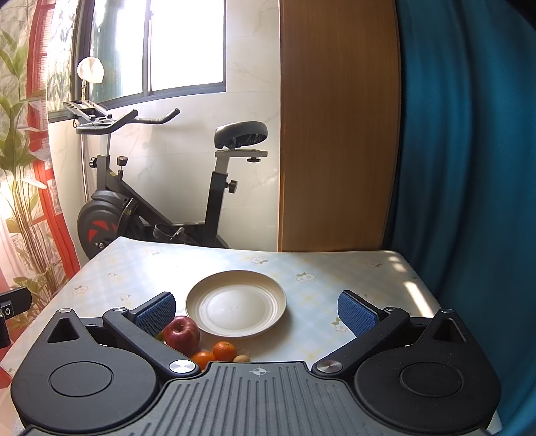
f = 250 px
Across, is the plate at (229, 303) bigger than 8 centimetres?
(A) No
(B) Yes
B
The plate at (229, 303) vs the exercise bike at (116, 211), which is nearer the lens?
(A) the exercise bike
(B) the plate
B
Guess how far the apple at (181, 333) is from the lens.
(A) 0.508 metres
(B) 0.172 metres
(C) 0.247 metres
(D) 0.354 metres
D
